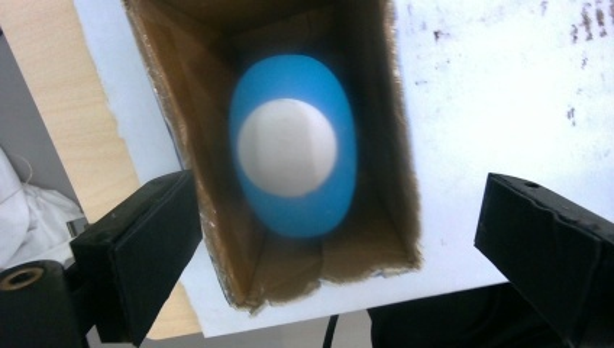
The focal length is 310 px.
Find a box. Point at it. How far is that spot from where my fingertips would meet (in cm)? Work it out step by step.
Where the fingertips would meet: pixel (335, 192), depth ≈ 11.2 cm
Box: pixel (203, 39), depth ≈ 19.0 cm
Ahead = object depth − fingertip depth = 19.0 − 11.2 = 7.8 cm
Right of the fingertips ≈ -7.3 cm
Down from the fingertips ≈ -8.8 cm
Total distance = √(ahead² + right² + down²) = √(7.8² + (-7.3)² + (-8.8)²) = 13.8 cm
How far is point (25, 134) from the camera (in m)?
1.04
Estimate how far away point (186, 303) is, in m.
0.35
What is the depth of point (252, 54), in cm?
27.7
